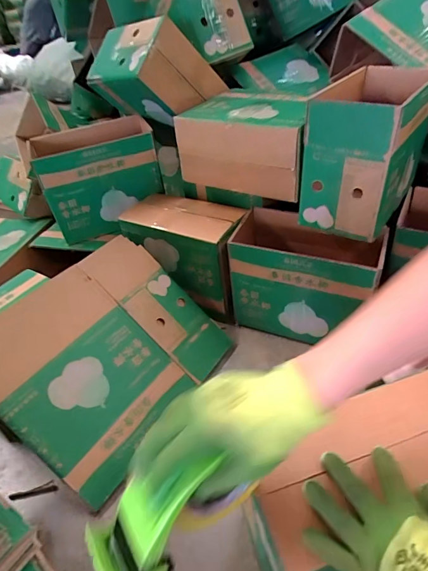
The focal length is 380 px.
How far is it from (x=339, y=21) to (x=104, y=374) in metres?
0.984

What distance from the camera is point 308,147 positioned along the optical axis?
2.037 ft

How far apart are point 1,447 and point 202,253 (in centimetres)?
50.1

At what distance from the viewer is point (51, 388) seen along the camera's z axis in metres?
0.613

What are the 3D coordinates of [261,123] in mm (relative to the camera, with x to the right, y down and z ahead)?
(81, -278, 659)

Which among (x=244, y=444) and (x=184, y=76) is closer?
(x=244, y=444)

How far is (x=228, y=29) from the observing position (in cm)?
88.2

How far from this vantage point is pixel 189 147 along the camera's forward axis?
765mm

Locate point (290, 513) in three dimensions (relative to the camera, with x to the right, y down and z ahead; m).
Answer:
(0.072, 0.215, 0.361)

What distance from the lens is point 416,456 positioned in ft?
1.242

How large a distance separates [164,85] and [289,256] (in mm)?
460

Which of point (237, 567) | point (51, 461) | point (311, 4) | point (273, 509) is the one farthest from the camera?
point (311, 4)

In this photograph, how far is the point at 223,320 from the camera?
0.851m

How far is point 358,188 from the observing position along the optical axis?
615 millimetres

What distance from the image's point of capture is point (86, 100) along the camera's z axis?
124.6 centimetres

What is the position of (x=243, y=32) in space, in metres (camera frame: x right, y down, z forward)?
(0.070, -0.603, 0.914)

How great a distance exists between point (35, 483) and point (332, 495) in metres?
0.493

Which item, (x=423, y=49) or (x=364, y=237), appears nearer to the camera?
(x=364, y=237)

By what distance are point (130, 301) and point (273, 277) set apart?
274 millimetres

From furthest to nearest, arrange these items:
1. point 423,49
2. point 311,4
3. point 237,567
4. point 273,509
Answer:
point 311,4, point 423,49, point 237,567, point 273,509

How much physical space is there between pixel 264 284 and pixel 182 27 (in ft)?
1.802

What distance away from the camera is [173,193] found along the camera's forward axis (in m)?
1.106
